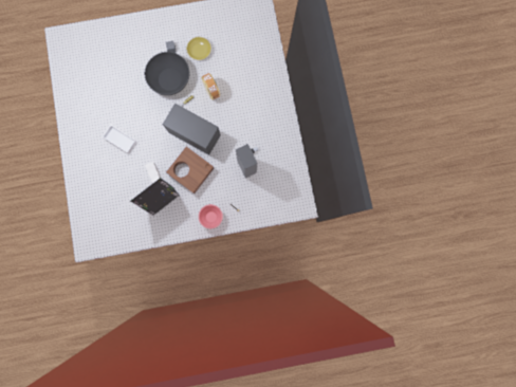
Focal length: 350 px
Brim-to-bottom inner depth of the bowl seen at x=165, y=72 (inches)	1.9
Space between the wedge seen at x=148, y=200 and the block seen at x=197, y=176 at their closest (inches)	0.9
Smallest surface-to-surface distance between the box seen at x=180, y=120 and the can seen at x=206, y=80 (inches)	3.3
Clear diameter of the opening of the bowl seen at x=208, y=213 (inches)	2.9
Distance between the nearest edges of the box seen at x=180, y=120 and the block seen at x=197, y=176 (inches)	0.5
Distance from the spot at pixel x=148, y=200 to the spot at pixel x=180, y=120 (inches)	10.8
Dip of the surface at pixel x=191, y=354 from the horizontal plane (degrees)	90
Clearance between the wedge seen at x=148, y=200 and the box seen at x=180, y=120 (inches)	5.9
